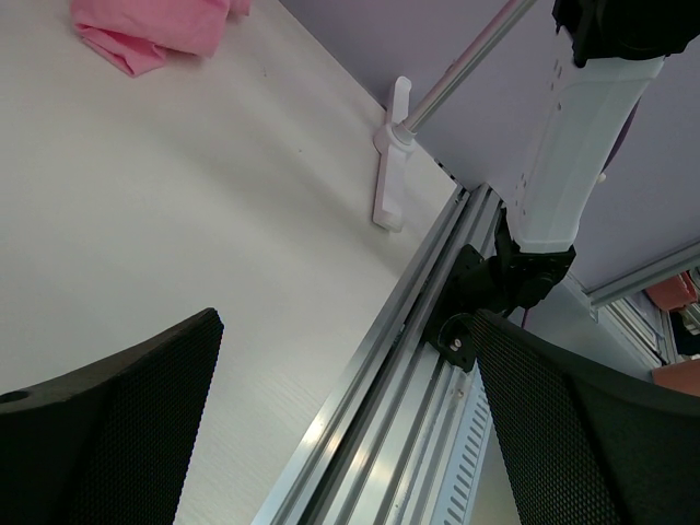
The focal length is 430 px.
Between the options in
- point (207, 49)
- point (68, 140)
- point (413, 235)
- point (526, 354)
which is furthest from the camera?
point (413, 235)

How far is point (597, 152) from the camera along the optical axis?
1.054 feet

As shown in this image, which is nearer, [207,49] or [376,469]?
[376,469]

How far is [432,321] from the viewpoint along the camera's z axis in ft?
1.559

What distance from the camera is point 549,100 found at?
12.38 inches

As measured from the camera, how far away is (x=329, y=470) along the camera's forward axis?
13.09 inches

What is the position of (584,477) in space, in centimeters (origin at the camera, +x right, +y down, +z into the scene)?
(4.5, 4.0, 8.1)

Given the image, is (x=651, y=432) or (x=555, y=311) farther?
(x=555, y=311)

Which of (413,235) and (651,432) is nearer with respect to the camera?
(651,432)

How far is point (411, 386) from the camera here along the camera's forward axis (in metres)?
0.418

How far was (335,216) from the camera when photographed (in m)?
0.478

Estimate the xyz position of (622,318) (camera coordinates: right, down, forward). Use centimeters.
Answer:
(53.4, 10.3, 83.2)

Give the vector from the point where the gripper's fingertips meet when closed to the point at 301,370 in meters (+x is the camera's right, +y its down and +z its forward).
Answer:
(-0.040, 0.067, 0.206)

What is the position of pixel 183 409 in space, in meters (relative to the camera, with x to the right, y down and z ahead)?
(-0.047, 0.040, 0.118)

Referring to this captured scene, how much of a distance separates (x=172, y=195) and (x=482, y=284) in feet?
1.098

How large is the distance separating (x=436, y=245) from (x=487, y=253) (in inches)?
4.08

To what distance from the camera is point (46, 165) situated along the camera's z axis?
0.314 m

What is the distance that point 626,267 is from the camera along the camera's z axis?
2.406 feet

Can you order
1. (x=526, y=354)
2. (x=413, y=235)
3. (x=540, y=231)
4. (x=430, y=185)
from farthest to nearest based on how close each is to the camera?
(x=430, y=185)
(x=413, y=235)
(x=540, y=231)
(x=526, y=354)

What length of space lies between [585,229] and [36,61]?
76.7 centimetres

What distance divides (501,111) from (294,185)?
0.412 meters

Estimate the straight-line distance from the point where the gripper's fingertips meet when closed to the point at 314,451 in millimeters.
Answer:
219

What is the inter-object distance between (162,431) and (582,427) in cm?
9.5

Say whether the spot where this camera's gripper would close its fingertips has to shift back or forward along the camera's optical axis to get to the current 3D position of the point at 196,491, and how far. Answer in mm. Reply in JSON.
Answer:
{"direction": "forward", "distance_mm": 117}

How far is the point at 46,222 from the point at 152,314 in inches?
3.78

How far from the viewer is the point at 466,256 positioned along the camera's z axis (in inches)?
22.86

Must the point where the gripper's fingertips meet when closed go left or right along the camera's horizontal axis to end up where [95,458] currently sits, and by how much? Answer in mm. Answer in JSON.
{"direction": "left", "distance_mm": 46}
